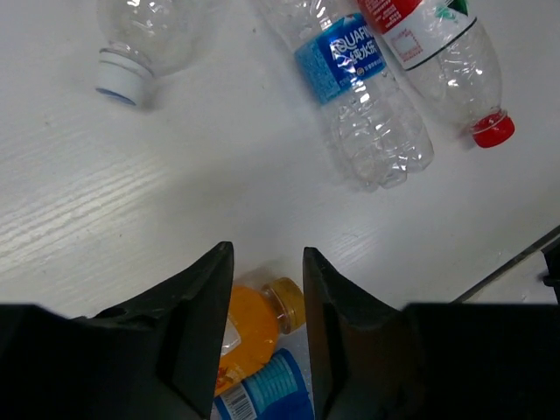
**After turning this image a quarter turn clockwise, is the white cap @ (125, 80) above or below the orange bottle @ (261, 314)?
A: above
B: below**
A

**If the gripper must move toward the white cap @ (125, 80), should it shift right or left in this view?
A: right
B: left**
B

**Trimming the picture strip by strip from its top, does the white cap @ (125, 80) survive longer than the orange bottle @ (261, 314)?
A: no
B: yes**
A

